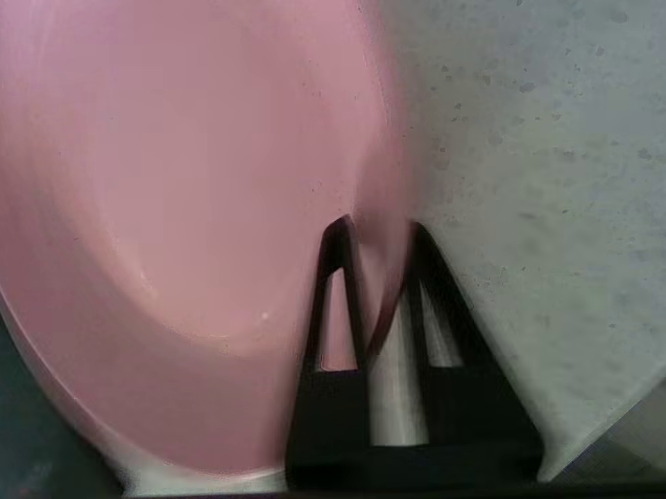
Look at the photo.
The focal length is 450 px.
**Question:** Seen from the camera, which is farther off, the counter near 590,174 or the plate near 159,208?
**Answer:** The plate.

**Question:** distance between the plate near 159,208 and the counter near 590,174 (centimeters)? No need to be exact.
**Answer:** Approximately 16 centimeters.

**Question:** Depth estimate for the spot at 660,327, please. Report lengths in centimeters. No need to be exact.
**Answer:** Approximately 11 centimeters.

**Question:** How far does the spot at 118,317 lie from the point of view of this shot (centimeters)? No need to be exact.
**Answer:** Approximately 20 centimeters.

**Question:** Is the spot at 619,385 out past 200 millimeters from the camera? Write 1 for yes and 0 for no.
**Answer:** 0

